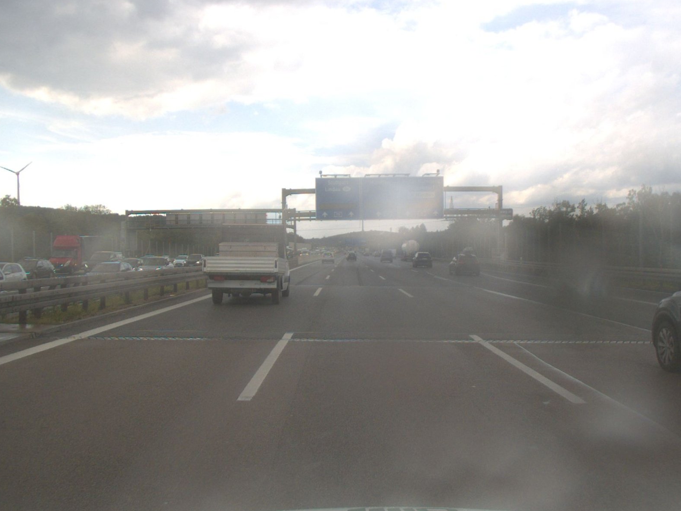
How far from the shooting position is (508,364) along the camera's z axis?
9485 millimetres

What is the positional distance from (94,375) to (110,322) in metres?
6.50

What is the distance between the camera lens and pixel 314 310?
1791cm

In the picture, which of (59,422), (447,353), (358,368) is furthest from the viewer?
(447,353)

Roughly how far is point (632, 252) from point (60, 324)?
36.8 metres

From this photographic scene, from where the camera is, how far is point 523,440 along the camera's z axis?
18.1ft

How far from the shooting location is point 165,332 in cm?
1268

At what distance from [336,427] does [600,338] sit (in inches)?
299

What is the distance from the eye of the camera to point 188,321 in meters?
15.2

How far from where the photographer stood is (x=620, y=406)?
6786mm

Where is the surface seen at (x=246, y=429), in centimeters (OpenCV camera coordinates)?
(-79, 139, 585)

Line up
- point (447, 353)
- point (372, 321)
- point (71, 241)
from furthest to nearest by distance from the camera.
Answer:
point (71, 241) → point (372, 321) → point (447, 353)

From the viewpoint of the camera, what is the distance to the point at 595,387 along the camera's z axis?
25.2ft

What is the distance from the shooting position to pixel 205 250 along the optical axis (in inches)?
706

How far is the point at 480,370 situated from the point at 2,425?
5.46 m

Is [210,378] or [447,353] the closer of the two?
[210,378]

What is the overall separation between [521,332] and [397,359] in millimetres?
4287

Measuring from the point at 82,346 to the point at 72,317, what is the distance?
4.20 m

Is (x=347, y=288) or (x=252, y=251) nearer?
(x=252, y=251)

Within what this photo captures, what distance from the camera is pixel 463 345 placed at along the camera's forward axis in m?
11.2

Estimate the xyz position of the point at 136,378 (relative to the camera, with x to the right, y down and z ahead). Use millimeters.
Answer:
(-2362, 1362, 8184)

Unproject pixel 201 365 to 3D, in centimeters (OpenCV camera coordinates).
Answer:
(-182, 138, 921)
